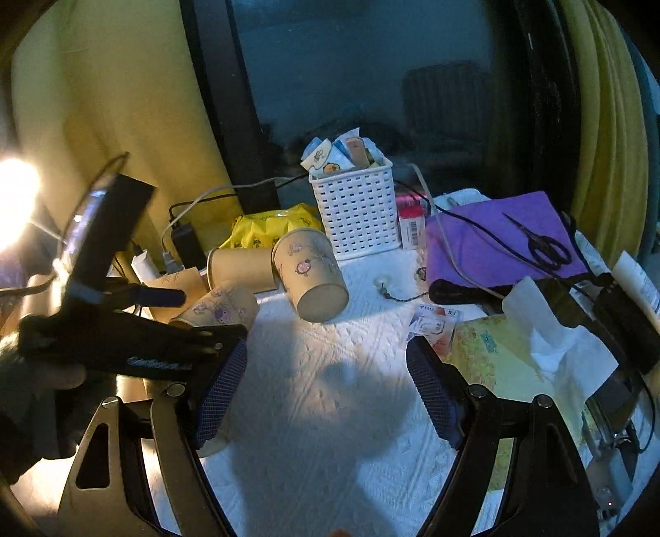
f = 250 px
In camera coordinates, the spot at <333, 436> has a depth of 15.9cm.
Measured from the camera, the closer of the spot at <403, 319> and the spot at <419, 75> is the spot at <403, 319>.
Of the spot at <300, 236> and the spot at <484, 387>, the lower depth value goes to the spot at <484, 387>.
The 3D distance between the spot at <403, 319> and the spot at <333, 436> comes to 12.7cm.
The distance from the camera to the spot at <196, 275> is 30.4cm.
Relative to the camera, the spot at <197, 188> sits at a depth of 32.3cm.
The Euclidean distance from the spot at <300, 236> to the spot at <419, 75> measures 45.0cm.
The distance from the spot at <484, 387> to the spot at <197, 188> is 38.6cm.
